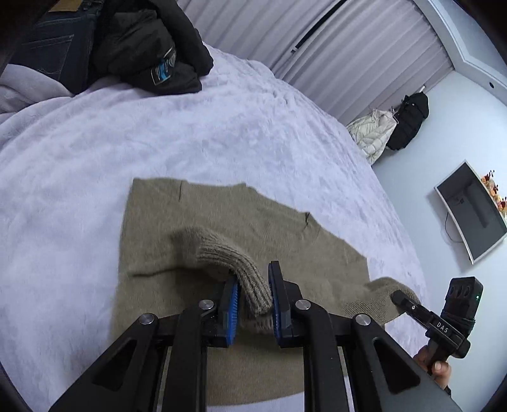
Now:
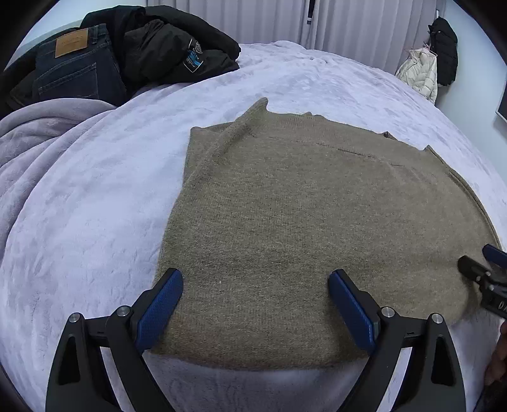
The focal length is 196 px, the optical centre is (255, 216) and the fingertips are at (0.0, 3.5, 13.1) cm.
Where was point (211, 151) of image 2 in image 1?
[147, 223]
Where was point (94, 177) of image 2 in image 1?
[36, 209]
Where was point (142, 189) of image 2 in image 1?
[83, 248]
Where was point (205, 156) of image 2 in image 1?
[141, 226]
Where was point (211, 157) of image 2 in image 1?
[146, 233]
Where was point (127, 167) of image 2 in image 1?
[68, 210]
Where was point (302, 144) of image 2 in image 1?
[225, 228]
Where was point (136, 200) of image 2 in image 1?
[77, 261]
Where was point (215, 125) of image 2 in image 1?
[155, 177]
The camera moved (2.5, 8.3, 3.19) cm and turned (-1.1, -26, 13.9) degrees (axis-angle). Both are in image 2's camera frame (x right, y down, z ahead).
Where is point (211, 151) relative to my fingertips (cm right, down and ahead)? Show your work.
In image 1: (147, 223)
Lens distortion: too large to triangulate
Depth ≈ 16.5 cm
Right of the camera ≈ -3.9 cm
Down from the camera ≈ -5.8 cm
From the fingertips = (right, down, depth) - fingertips = (-3.9, -5.8, 16.5) - (0.0, 3.5, 13.1) = (-3.9, -9.3, 3.4) cm
Is that point where the fingertips would close? no
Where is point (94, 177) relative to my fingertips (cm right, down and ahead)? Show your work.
In image 1: (36, 209)
Lens distortion: too large to triangulate
Depth ≈ 16.6 cm
Right of the camera ≈ -18.5 cm
Down from the camera ≈ -4.5 cm
From the fingertips = (right, down, depth) - fingertips = (-18.5, -4.5, 16.6) - (0.0, 3.5, 13.1) = (-18.5, -8.0, 3.5) cm
Is that point where the fingertips would close? no
